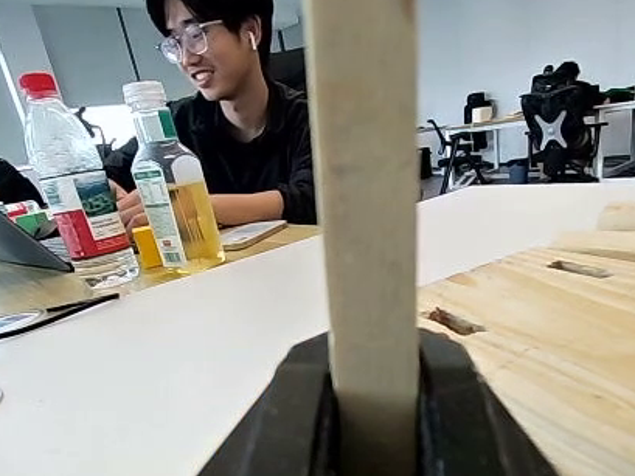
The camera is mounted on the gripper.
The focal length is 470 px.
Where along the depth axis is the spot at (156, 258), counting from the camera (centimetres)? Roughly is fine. Approx. 63 cm.
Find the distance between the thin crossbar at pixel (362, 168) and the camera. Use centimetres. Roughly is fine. Approx. 6 cm.
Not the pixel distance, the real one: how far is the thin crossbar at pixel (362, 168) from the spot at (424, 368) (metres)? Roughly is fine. Approx. 0.03 m.
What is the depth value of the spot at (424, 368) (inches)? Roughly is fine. Approx. 3 in.
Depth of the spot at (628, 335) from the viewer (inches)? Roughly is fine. Approx. 7 in.
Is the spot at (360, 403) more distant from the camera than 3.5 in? No.
